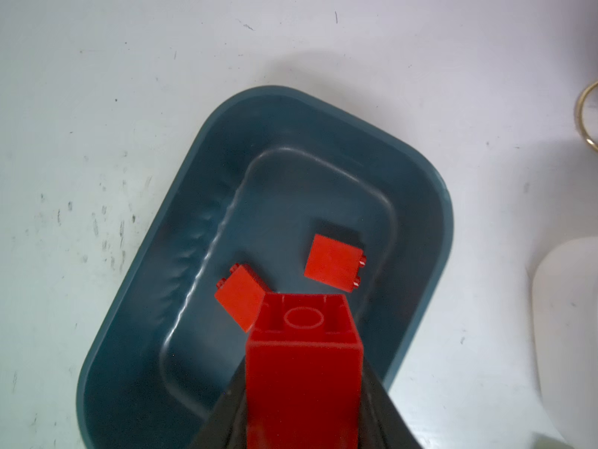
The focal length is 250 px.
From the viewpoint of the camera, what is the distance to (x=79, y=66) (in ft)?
0.803

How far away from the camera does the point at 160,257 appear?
17.1cm

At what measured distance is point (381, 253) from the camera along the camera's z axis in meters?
0.201

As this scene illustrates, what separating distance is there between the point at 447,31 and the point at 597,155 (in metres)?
0.149

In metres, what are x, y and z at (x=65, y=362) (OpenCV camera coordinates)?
(-0.207, 0.114, 0.231)

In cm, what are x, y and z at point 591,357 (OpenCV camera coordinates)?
(16.1, 6.8, 13.5)

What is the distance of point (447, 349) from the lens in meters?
0.196

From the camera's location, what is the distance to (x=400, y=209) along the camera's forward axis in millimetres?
191

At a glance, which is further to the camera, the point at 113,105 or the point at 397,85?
the point at 113,105

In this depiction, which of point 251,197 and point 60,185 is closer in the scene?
point 251,197

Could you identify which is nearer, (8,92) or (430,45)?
(430,45)

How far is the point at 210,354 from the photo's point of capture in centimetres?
21.4

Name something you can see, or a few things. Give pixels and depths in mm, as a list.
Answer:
- deep blue-grey plastic tray (437, 202): 142 mm
- chunky red plastic brick (301, 333): 74 mm

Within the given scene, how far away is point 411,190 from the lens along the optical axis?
0.165 metres

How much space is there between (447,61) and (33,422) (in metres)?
0.465

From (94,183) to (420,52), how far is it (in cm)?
31.0

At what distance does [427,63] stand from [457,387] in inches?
9.72

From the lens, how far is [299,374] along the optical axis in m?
0.070
